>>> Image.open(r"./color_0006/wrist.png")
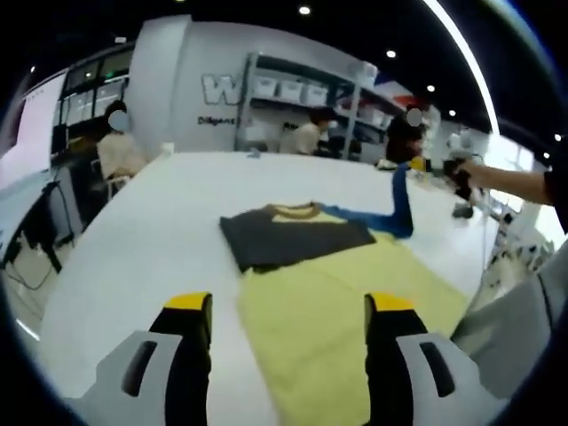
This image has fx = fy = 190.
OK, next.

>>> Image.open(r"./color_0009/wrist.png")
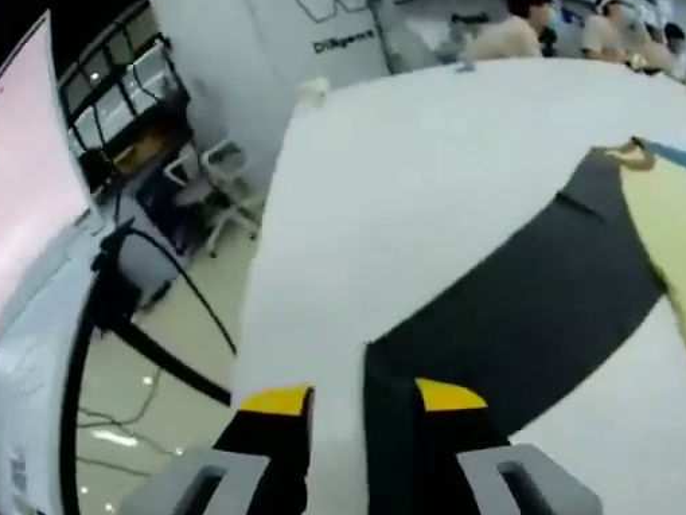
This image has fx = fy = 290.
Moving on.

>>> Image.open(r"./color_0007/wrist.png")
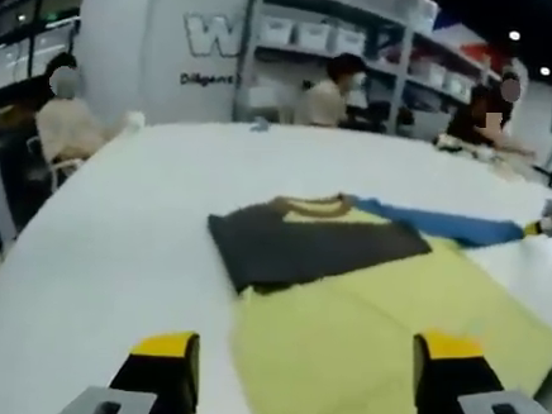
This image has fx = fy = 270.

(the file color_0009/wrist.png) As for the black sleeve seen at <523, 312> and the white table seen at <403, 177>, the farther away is the white table.
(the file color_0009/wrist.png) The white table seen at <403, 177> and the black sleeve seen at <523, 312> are 21.6 centimeters apart.
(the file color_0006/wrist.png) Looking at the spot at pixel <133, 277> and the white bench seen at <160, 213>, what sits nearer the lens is the spot at pixel <133, 277>.
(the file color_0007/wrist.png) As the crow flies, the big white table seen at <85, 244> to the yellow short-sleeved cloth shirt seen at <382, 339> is 37.6 centimeters.
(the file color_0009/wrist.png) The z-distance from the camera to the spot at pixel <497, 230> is 22.7 centimeters.
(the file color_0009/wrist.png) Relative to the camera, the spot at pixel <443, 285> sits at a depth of 20.9 centimeters.
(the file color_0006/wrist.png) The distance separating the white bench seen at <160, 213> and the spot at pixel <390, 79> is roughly 470.6 centimeters.
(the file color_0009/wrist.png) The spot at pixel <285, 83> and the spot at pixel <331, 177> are 235.5 centimeters apart.
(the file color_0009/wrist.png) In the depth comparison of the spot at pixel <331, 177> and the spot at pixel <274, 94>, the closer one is the spot at pixel <331, 177>.
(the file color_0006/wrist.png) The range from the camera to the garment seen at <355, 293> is 24.7 centimeters.
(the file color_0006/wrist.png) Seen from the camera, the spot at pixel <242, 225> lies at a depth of 35.5 centimeters.
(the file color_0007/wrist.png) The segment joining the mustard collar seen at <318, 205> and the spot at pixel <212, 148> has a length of 39.9 centimeters.
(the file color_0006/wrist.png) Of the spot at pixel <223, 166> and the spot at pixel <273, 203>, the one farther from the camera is the spot at pixel <223, 166>.
